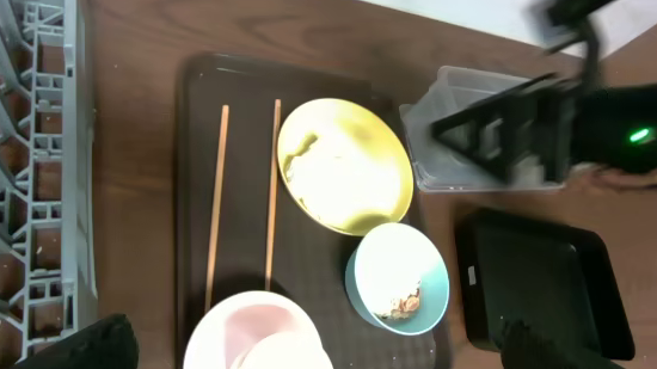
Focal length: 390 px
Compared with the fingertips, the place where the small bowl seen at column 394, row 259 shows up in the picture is higher.
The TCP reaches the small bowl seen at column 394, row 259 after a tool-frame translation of 93 millimeters right, 197 millimeters down and 316 millimeters forward.
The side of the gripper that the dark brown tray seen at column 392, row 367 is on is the right.
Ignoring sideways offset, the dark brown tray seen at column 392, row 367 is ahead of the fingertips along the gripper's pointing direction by 228 millimeters.
